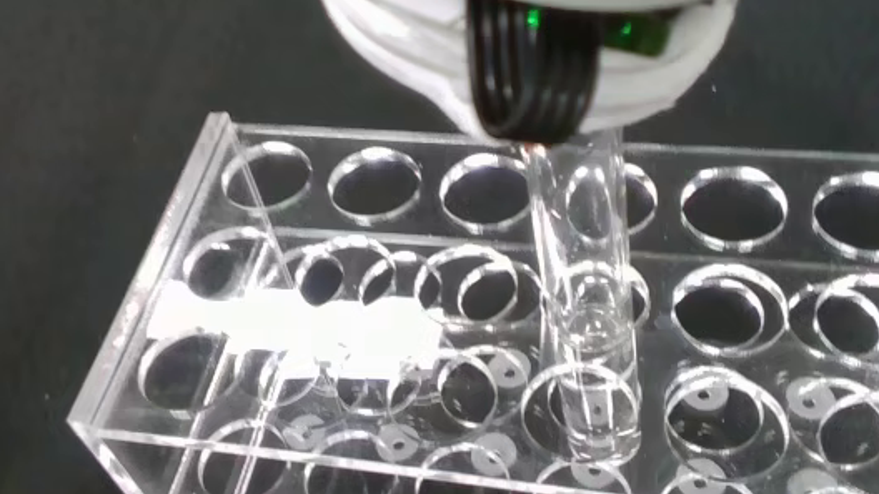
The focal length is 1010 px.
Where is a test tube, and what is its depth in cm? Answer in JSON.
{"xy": [575, 177], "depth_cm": 15.6}
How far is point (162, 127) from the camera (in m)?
0.327
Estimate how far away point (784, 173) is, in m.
0.197
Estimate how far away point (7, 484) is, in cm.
26.3
